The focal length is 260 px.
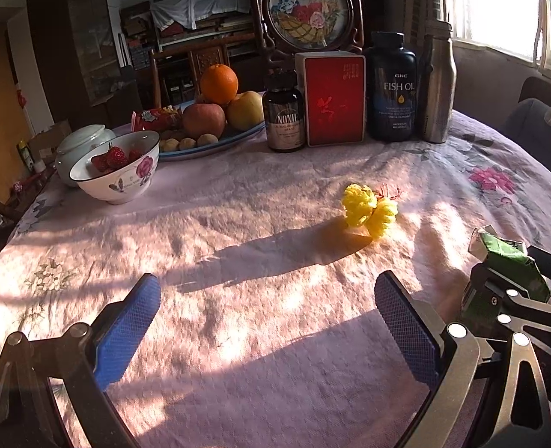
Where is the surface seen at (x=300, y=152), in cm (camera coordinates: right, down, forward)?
(3.8, -10.7, 38.4)

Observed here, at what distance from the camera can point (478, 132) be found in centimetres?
37.9

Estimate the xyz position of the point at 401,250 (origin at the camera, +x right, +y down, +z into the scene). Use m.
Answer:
(0.119, 0.027, 0.229)

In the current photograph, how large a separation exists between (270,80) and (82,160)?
0.327m

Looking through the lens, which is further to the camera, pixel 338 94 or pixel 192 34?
pixel 192 34

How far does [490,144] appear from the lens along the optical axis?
34.8 cm

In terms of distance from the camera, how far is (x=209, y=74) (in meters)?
0.398

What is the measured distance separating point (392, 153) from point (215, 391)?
0.368 metres

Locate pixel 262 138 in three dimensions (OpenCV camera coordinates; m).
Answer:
(-0.022, -0.147, 0.439)

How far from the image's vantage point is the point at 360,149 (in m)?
0.382

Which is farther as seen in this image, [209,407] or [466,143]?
[466,143]

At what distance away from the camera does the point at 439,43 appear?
0.939 feet

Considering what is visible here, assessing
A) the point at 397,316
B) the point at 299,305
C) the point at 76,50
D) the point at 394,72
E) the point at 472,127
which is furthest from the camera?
the point at 76,50

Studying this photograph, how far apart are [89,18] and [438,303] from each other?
10.091ft

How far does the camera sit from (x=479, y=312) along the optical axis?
0.146 meters

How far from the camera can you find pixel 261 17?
414 mm

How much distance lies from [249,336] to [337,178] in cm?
22.3

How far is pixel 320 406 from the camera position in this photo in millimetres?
139

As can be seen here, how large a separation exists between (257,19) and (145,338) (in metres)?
0.561

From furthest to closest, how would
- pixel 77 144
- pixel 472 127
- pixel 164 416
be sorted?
pixel 472 127 > pixel 77 144 > pixel 164 416

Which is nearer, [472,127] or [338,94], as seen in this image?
[338,94]

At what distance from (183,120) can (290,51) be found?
274mm

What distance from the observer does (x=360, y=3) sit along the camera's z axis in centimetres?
42.6
